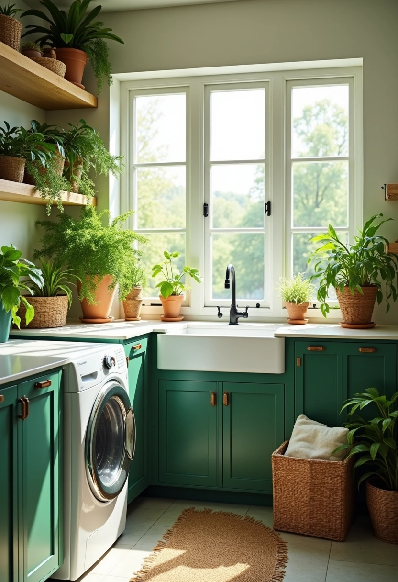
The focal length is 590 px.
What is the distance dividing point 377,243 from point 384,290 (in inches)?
15.4

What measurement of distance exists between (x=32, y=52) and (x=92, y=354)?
1718mm

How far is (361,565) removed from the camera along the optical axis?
2.51m

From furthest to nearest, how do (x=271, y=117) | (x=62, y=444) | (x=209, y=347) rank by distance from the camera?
(x=271, y=117) > (x=209, y=347) > (x=62, y=444)

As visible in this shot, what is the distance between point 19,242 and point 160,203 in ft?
3.17

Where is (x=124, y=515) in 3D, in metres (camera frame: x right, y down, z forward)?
(-0.35, 1.06, 2.78)

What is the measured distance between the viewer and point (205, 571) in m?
2.47

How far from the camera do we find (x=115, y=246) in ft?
10.9

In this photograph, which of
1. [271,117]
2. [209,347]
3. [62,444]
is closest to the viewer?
[62,444]

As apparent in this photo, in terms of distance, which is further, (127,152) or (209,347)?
(127,152)

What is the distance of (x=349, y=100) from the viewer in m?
3.61

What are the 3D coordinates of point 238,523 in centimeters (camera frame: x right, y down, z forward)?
(20, 116, 294)

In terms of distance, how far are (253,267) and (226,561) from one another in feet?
5.92

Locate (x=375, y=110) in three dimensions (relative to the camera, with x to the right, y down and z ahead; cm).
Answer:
(101, -103, 337)

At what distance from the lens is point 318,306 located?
3621 mm

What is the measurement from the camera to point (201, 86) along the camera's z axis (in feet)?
12.4

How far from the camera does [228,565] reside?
2516mm

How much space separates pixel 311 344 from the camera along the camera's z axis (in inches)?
119

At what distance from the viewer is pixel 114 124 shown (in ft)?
12.5

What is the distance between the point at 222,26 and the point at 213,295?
65.3 inches

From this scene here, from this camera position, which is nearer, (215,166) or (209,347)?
(209,347)

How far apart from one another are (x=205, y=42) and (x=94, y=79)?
73 cm
